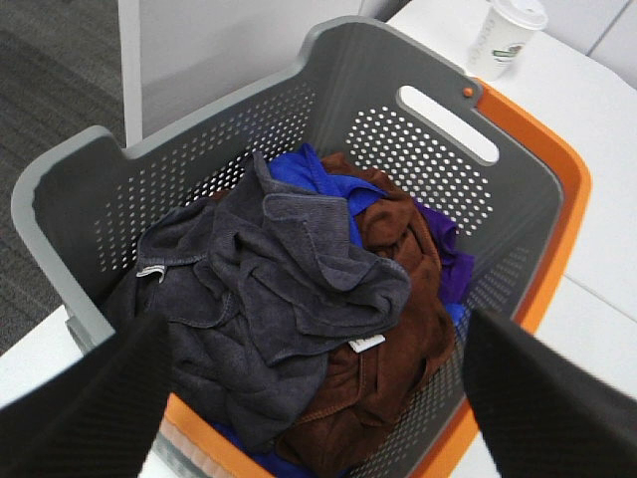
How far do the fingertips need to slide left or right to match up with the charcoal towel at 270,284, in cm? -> left 3.3 centimeters
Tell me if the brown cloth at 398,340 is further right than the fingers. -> yes
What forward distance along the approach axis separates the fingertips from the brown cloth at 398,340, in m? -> 0.227 meters
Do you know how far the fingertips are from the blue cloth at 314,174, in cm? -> 36.0 centimeters
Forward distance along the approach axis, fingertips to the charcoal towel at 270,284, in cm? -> 23.4 centimeters
